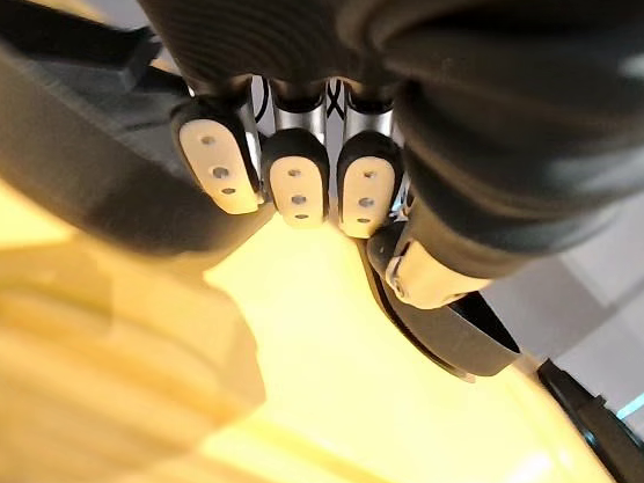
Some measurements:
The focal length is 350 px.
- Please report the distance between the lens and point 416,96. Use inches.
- 2.4 in from the camera.
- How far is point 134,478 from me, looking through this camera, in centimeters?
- Looks like 9.7 cm.
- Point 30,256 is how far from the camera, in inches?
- I'd estimate 3.9 in.
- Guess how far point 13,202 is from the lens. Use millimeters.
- 111 mm, roughly.
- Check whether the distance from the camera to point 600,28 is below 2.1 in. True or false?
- true
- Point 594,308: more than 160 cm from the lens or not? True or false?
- false
